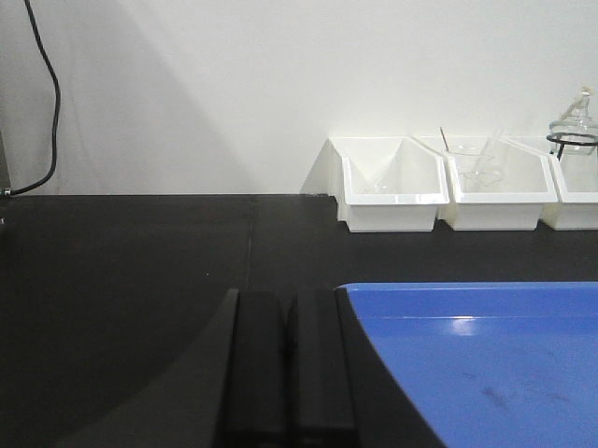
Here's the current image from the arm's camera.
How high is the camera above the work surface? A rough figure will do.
27 centimeters
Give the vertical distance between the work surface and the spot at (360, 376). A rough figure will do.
21 centimeters
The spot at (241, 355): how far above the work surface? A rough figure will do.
21 centimeters
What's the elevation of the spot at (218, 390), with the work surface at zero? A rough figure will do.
21 centimeters
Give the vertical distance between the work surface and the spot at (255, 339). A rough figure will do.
21 centimeters
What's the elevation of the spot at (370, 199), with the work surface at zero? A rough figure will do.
6 centimeters
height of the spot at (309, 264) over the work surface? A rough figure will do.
0 centimeters
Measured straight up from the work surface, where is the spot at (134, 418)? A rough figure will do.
22 centimeters
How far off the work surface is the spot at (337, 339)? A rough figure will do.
21 centimeters
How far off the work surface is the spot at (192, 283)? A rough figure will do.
0 centimeters
